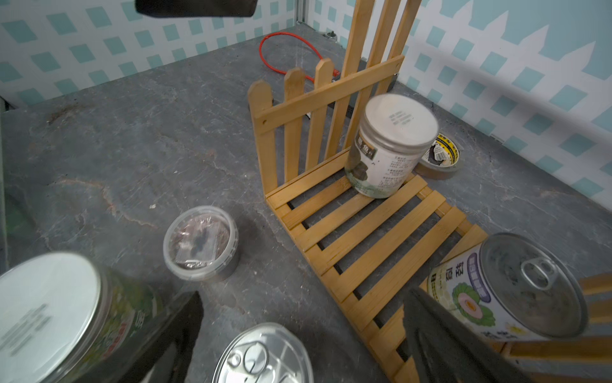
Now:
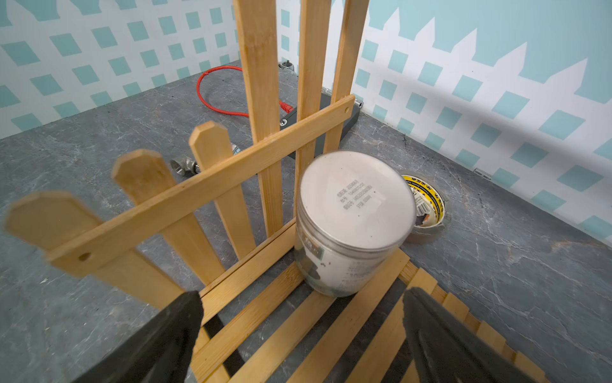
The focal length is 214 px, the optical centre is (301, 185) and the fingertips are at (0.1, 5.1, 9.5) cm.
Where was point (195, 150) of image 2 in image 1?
[318, 73]
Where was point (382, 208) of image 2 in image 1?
[417, 127]
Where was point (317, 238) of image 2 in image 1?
[374, 141]
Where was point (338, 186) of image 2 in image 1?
[389, 112]
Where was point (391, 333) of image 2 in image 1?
[406, 225]
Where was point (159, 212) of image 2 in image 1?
[294, 107]
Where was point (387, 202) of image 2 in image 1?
[420, 124]
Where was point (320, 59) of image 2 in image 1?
[390, 25]
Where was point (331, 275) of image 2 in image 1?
[376, 173]
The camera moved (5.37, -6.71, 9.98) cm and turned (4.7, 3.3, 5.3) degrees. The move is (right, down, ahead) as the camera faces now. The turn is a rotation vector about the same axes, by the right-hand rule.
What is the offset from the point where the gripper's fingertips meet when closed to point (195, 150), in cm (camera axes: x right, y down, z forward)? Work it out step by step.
Same point in image 1: (318, 73)
Lens distortion: small
Without the rotation = (318, 73) rotated by (-4.7, -3.3, -5.3) degrees = (296, 94)
Parallax in x = 296 - 195 = 101 px
Pixels from centre = 296 - 301 = -5 px
Depth = (focal length · move right - pixels from centre · move ahead) / parallax = (214 · 5.37 - (-5) · 9.98) / 101 = (1149.18 - (-49.9)) / 101 = 1199.08 / 101 = 11.9 cm
Right of the camera = (x - centre x) · depth / focal length = (195 - 301) · 11.9 / 214 = -5.9 cm
Down from the camera = (y - centre y) · depth / focal length = (150 - 185) · 11.9 / 214 = -1.9 cm
From the fingertips = (right, down, depth) - fingertips = (-5.9, -1.9, 11.9) - (0.1, 5.1, 9.5) = (-6.0, -7.0, 2.4) cm
Would closing now pinch that exact spot? no
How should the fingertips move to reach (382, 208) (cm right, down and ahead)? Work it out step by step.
Same point in image 1: (417, 127)
Lens distortion: small, but non-square pixels can throw off triangulation
Depth ≈ 15.2 cm
Right of the camera = (x - centre x) · depth / focal length = (382 - 301) · 15.2 / 214 = 5.8 cm
Down from the camera = (y - centre y) · depth / focal length = (208 - 185) · 15.2 / 214 = 1.6 cm
From the fingertips = (right, down, depth) - fingertips = (5.8, 1.6, 15.2) - (0.1, 5.1, 9.5) = (5.7, -3.5, 5.7) cm
Would closing now pinch that exact spot? no
